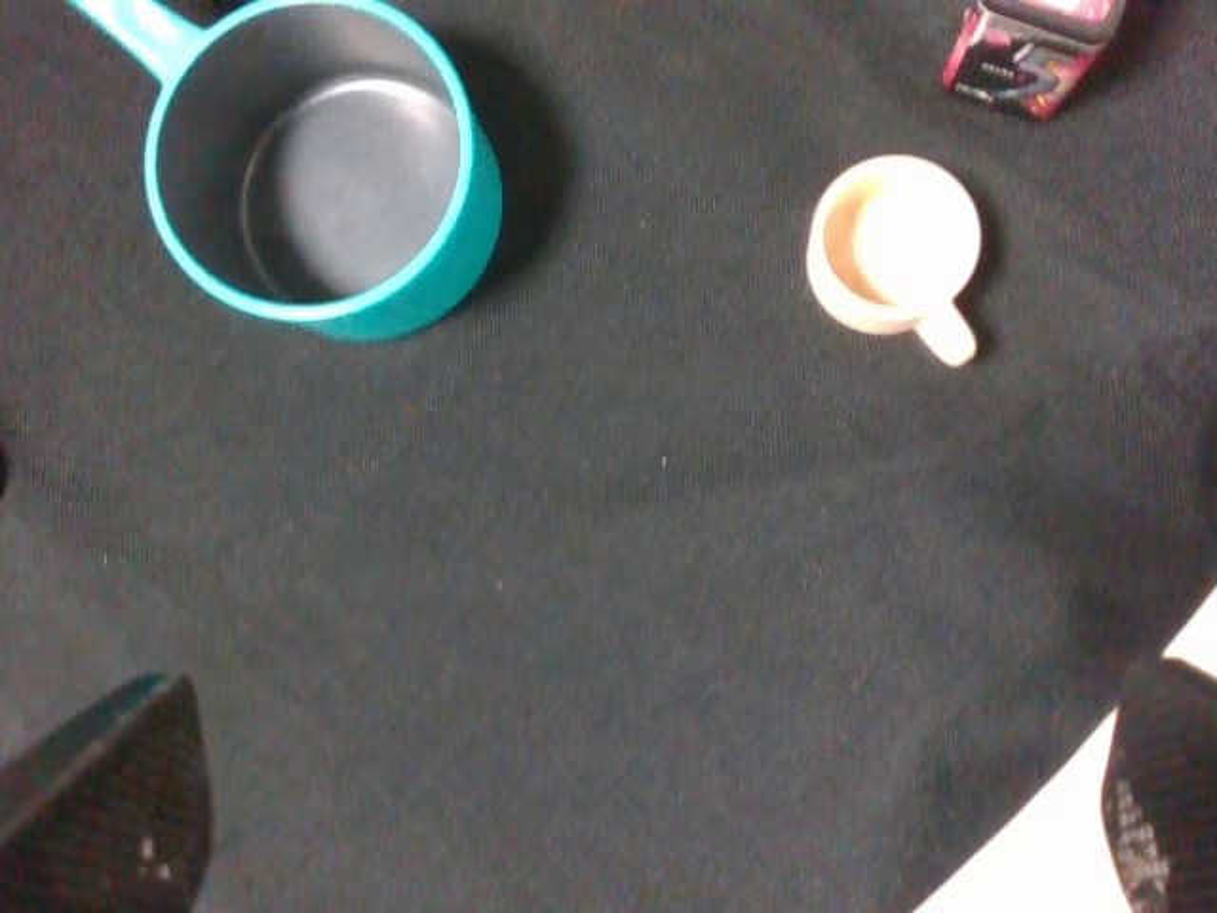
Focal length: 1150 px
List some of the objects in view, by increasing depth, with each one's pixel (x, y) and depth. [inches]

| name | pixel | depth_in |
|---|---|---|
| small beige cup | [894, 242] | 16.5 |
| teal mug | [320, 166] | 17.4 |

